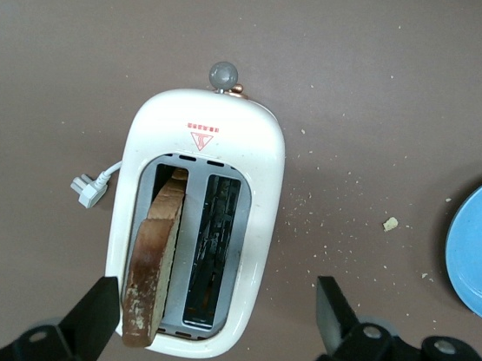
Input: What is the separation between the fingertips and the browned bread slice at 153,264, in cm? Answer in a sentence.
Output: From the end effector fingertips to the browned bread slice at 153,264 it is 6.1cm.
